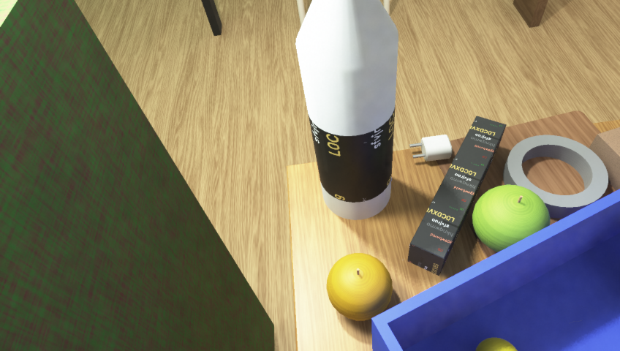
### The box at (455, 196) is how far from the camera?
18.5 in

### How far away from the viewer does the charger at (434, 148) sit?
21.3 in

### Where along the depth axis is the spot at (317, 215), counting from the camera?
20.9 in

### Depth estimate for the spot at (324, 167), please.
18.1 in

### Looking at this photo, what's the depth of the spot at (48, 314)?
11.8 in

